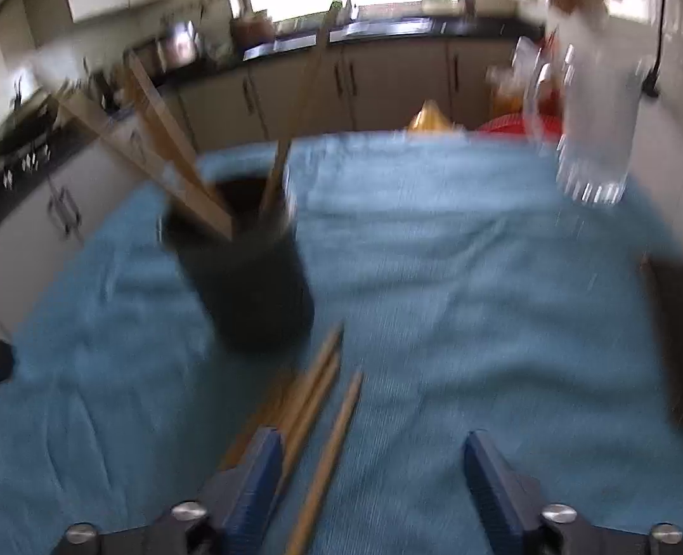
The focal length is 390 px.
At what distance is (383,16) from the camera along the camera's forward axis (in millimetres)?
1496

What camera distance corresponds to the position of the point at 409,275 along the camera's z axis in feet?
0.95

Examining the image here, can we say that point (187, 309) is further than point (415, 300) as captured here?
Yes

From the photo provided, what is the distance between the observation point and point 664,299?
21.6cm

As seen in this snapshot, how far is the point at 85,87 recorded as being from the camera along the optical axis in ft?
4.71

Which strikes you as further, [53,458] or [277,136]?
[277,136]

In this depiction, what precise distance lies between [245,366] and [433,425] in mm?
129

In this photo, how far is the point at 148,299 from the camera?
33.0cm

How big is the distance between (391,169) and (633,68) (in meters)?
0.29

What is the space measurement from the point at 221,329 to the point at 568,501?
227mm

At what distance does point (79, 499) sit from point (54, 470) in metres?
0.04

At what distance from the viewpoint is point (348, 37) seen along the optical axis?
1.21m

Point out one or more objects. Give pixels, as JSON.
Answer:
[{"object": "clear glass container", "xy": [591, 142]}]

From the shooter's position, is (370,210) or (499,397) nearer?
(499,397)

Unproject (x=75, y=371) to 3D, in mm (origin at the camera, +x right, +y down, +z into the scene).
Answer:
(-237, 72, 278)

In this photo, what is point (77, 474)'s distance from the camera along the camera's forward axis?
7.92 inches

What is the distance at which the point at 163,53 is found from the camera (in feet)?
4.32

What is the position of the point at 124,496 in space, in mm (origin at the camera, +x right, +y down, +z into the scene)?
(-140, 129, 187)
